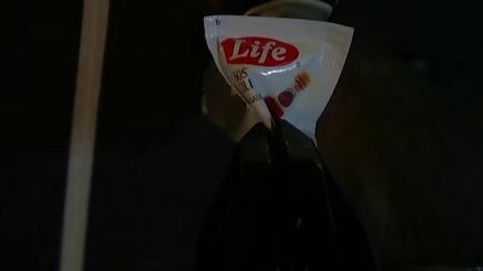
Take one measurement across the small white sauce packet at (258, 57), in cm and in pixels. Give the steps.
True span ≈ 3.8 cm
Edges: (206, 39), (336, 85)
Apparent span = √((336 − 206)² + (85 − 39)²) = 138 px
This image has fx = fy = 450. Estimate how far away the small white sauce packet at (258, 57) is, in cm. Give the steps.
Depth = focal length × true span / apparent span = 450 × 3.8 / 138 = 12.4 cm
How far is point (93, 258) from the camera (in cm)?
56.2
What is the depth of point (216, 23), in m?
0.128
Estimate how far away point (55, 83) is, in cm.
53.3
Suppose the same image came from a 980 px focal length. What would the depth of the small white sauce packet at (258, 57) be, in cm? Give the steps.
Depth = focal length × true span / apparent span = 980 × 3.8 / 138 = 27.0 cm
